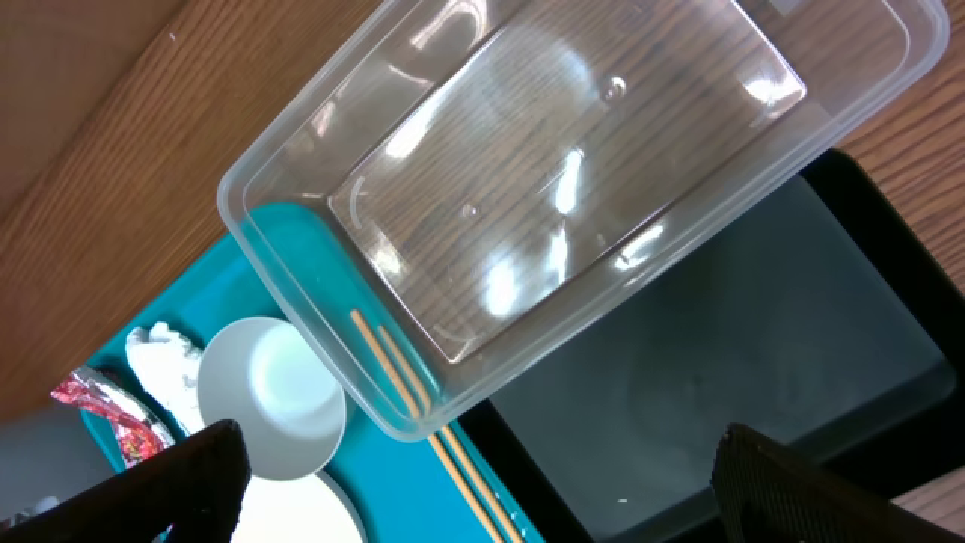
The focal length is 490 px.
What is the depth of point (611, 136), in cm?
31.3
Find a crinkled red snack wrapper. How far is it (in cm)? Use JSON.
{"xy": [85, 391], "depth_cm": 39.3}
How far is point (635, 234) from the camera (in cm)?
31.7
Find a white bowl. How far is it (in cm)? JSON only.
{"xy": [269, 386], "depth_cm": 37.9}
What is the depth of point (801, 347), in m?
0.300
